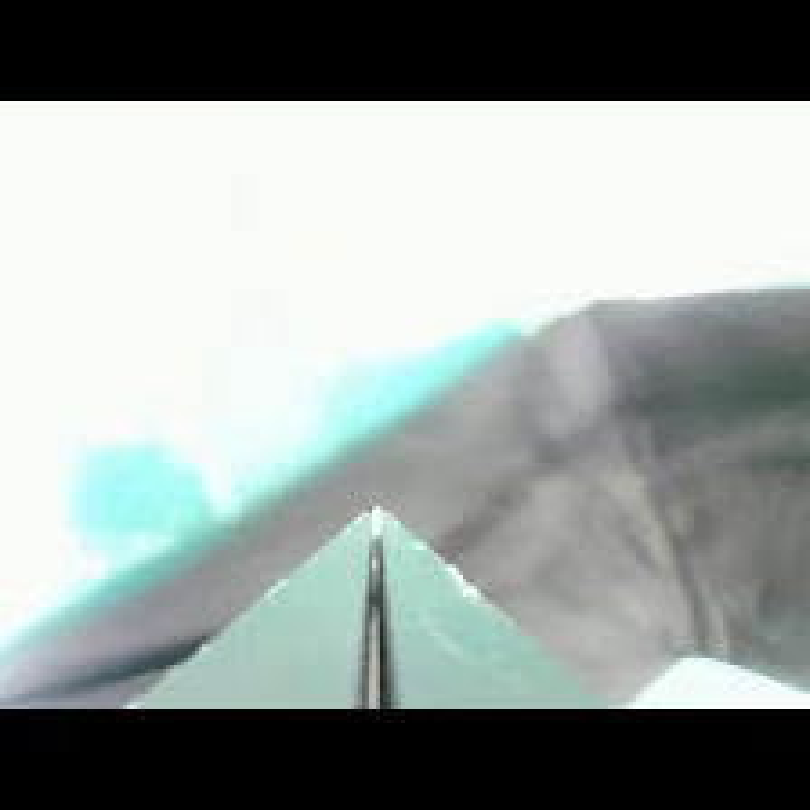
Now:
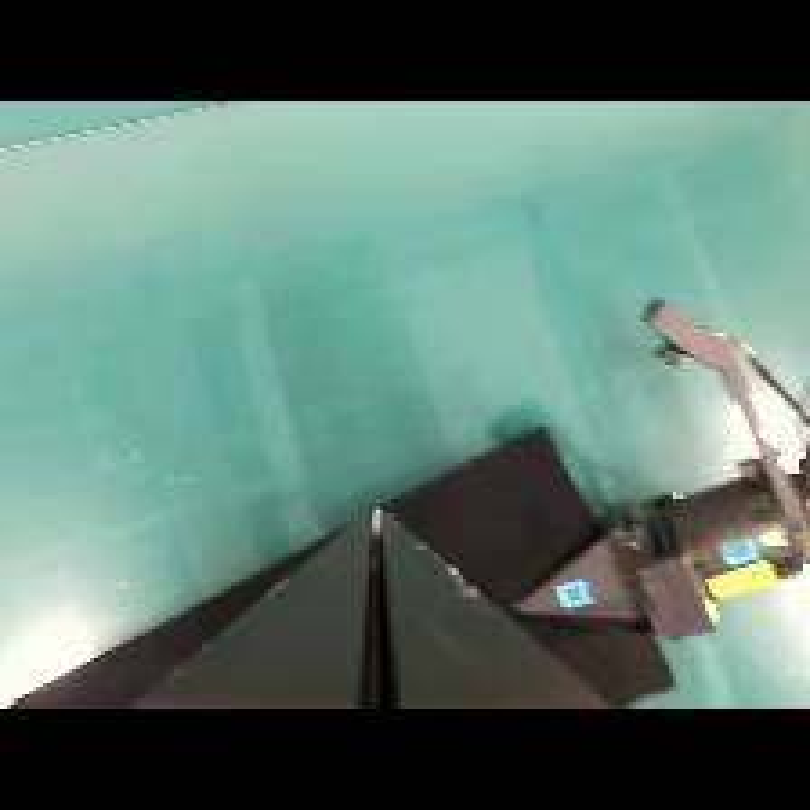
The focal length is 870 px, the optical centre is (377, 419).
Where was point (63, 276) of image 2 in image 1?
out of view
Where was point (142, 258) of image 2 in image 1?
out of view
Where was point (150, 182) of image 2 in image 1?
out of view
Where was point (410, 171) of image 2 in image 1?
out of view
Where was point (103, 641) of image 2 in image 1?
out of view
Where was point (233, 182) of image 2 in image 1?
out of view
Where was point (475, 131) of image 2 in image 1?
out of view
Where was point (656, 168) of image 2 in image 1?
out of view
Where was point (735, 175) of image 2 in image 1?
out of view
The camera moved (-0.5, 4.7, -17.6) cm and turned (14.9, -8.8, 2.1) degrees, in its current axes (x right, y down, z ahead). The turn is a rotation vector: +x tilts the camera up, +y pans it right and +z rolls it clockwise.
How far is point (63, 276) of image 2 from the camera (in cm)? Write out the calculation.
Same point in image 1: out of view, so can't triangulate
Estimated depth ≈ 54.2 cm
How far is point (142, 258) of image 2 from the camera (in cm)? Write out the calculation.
Same point in image 1: out of view, so can't triangulate
Estimated depth ≈ 55.7 cm
